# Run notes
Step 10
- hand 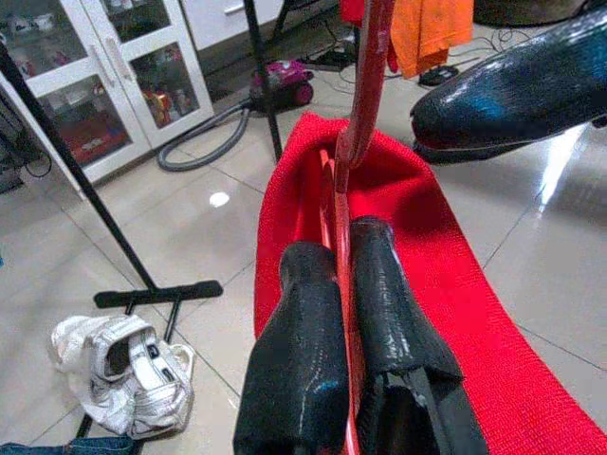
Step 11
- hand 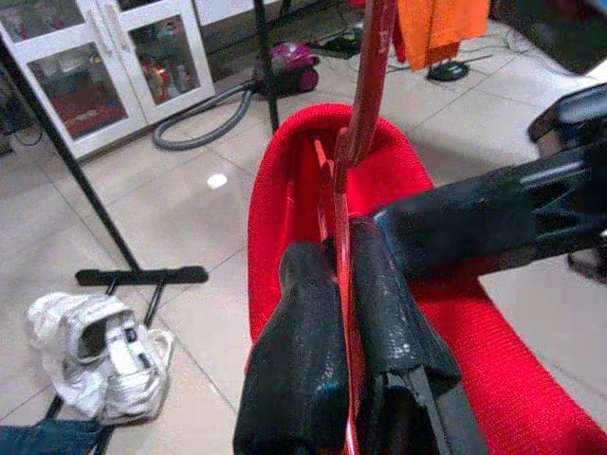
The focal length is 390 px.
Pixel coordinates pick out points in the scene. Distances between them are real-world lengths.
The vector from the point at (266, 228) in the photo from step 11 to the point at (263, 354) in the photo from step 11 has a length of 8.8 cm.
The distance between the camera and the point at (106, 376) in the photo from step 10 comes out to 85.6 cm.
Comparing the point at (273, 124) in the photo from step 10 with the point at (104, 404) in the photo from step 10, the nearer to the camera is the point at (104, 404) in the photo from step 10.
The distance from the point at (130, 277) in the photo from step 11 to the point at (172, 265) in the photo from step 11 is 11.3 cm.
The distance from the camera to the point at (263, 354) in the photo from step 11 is 6.1 cm.
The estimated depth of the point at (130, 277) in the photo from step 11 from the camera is 106.0 cm.
